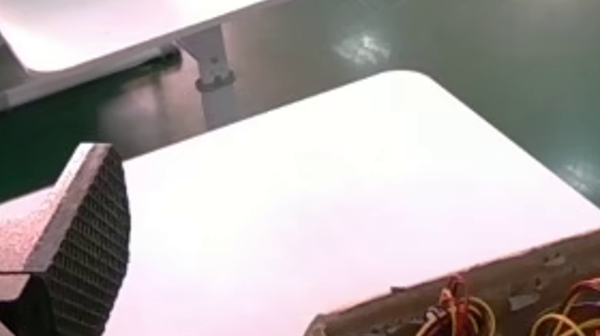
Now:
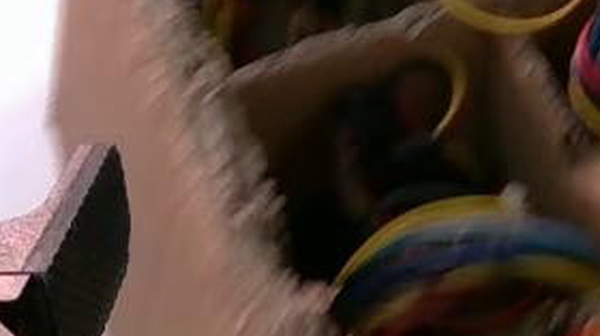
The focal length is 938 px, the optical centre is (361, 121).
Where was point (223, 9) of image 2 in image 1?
out of view
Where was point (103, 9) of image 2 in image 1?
out of view
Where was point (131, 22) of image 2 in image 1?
out of view
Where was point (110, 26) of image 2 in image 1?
out of view
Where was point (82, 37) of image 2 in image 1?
out of view
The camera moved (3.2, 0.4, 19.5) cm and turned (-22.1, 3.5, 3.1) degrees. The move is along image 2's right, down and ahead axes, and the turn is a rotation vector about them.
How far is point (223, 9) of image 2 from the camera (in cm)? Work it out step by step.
In image 1: out of view, so can't triangulate
Depth: about 28.3 cm
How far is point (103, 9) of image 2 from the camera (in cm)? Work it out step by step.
In image 1: out of view, so can't triangulate
Depth: about 28.1 cm
